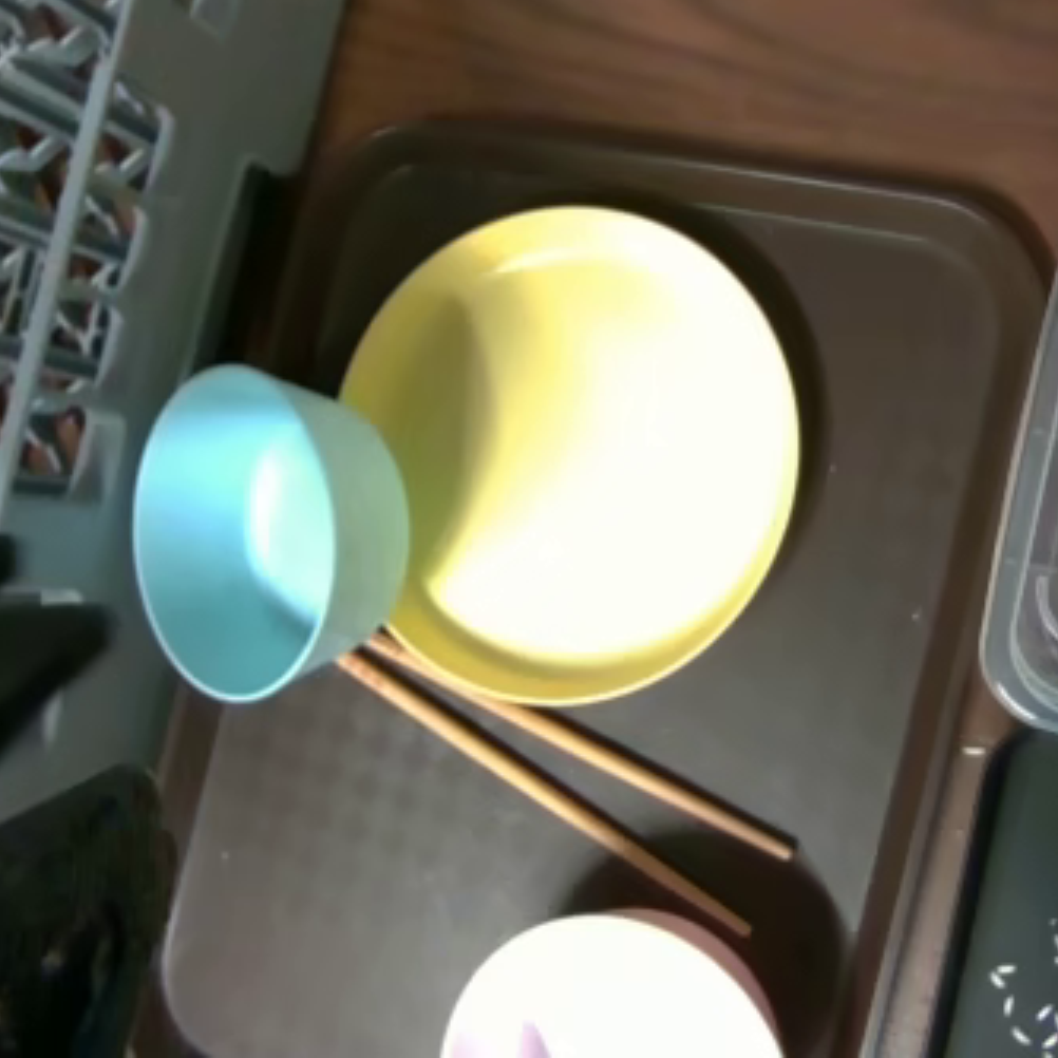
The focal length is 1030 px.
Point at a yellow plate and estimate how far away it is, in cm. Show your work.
Position in the image: (571, 391)
Edges: (529, 212), (630, 689)
Apparent span = √((630 - 529)² + (689 - 212)²) = 488 px
Physical span ≈ 18.5 cm
Distance = focal length · physical span / apparent span = 1030 · 18.5 / 488 = 39.0 cm
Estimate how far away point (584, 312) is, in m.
0.40
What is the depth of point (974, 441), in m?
0.36
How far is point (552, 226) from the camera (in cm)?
39.5
